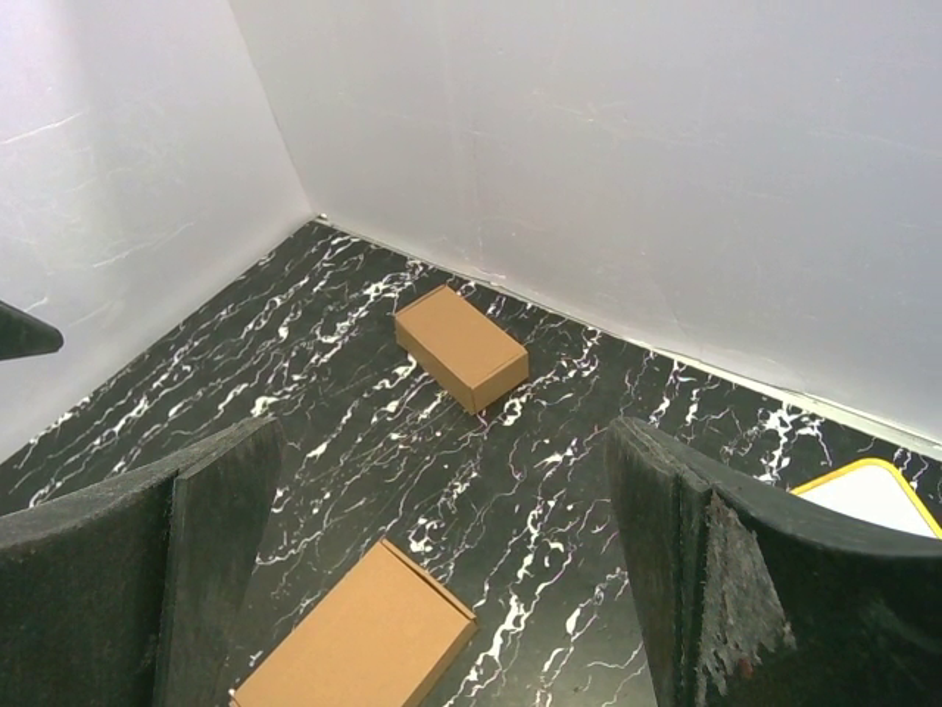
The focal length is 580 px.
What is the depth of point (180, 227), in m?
0.914
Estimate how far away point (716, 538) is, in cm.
8.5
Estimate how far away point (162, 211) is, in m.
0.880
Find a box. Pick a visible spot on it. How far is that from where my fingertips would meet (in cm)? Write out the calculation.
Where the fingertips would meet: pixel (440, 424), depth ≈ 14.9 cm
Box: pixel (462, 349), depth ≈ 75.5 cm
Ahead = object depth − fingertip depth = 75.5 − 14.9 = 60.6 cm
Right of the fingertips ≈ -0.4 cm
Down from the fingertips ≈ -2.9 cm
Total distance = √(ahead² + right² + down²) = √(60.6² + (-0.4)² + (-2.9)²) = 60.7 cm
